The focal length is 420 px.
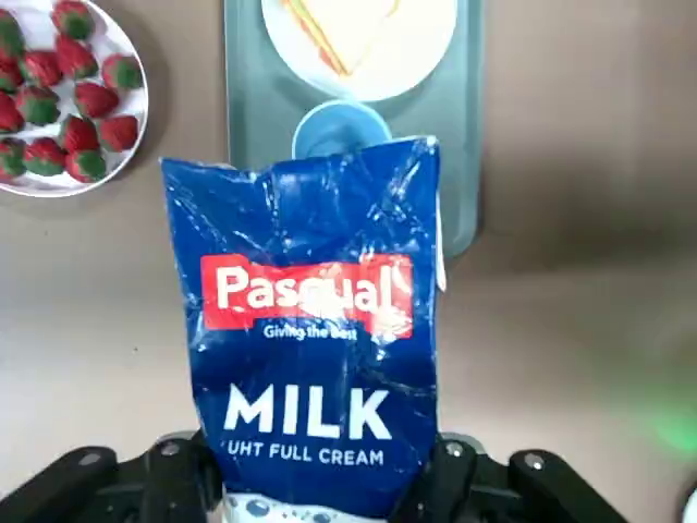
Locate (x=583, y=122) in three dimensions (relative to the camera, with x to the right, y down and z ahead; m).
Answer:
(0.255, -0.159, 0.459)

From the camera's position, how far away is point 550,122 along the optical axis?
454mm

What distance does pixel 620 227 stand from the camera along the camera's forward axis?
479mm

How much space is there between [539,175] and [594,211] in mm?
79

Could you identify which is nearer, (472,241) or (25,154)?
(25,154)

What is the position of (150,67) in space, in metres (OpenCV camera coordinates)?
(-0.188, -0.189, 0.396)

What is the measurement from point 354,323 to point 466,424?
44.0 cm

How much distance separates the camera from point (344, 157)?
9.5 cm

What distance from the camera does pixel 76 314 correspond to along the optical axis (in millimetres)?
414

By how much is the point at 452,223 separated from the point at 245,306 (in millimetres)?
368

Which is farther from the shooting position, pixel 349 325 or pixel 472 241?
pixel 472 241

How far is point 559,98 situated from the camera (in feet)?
1.481

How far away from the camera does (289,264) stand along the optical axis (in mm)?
98

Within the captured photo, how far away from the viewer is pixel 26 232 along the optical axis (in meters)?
0.399

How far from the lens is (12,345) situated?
0.409 metres

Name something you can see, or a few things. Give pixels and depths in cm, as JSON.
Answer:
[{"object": "milk pack", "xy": [317, 295], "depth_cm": 9.8}]

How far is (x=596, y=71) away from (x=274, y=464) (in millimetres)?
521

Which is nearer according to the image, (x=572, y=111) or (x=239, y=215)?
(x=239, y=215)
